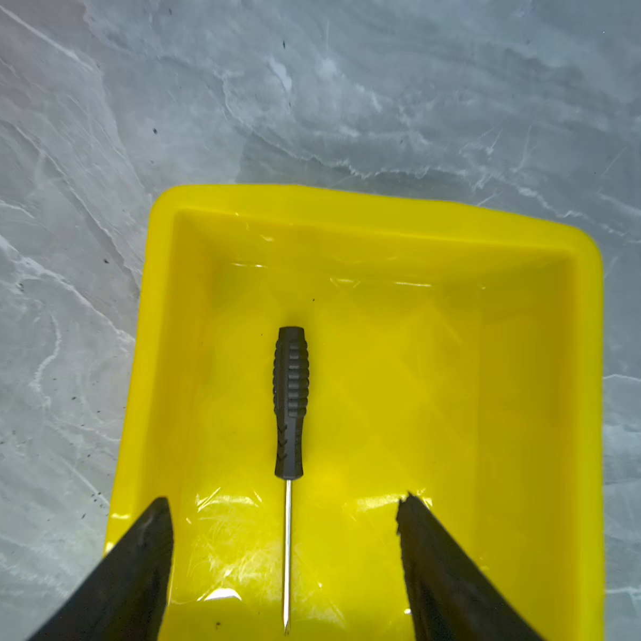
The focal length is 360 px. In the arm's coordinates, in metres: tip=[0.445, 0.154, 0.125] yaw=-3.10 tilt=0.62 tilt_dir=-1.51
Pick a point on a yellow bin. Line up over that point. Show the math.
Yellow bin: pixel (506, 233)
Going straight down, the gripper lands at: (293, 452)
Gap right in the image ≈ 0.084 m
Gap up in the image ≈ 0.089 m
Image right, in the arm's axes = (cos(yaw), sin(yaw)) = (cos(-3.10), sin(-3.10)) = (-0.999, -0.042)
Image up, in the arm's axes = (-sin(yaw), cos(yaw)) = (0.042, -0.999)
Move = gap right × image right + gap up × image up = 0.084 × (-0.999, -0.042) + 0.089 × (0.042, -0.999) = (-0.080, -0.092) m
New position = tip + move = (0.445, 0.154) + (-0.080, -0.092) = (0.365, 0.062) m
Distance to move = √((-0.080)² + (-0.092)²) = 0.122 m
Lined up already (within 0.02 m)? 0.122 ≥ 0.02, so no
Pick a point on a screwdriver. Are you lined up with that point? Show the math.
Screwdriver: pixel (289, 400)
Going straight down, the gripper lands at: (293, 452)
Gap right in the image ≈ -0.002 m
Gap up in the image ≈ 0.025 m
Image right, in the arm's axes = (cos(yaw), sin(yaw)) = (cos(-3.10), sin(-3.10)) = (-0.999, -0.042)
Image up, in the arm's axes = (-sin(yaw), cos(yaw)) = (0.042, -0.999)
Move = gap right × image right + gap up × image up = -0.002 × (-0.999, -0.042) + 0.025 × (0.042, -0.999) = (0.003, -0.025) m
New position = tip + move = (0.445, 0.154) + (0.003, -0.025) = (0.448, 0.129) m
Distance to move = √(0.003² + (-0.025)²) = 0.025 m
Lined up (within 0.02 m)? 0.025 ≥ 0.02, so no
